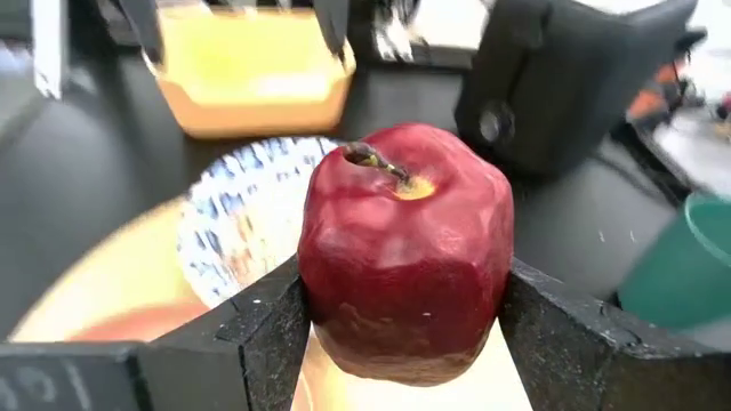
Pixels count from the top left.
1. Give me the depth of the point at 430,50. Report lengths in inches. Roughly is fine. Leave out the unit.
23
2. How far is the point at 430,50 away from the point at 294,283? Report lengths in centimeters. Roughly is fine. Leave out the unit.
57
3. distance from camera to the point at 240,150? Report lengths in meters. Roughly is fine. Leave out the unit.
0.40
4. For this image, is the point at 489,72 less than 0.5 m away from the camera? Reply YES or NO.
YES
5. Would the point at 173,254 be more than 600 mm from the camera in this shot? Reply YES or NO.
NO
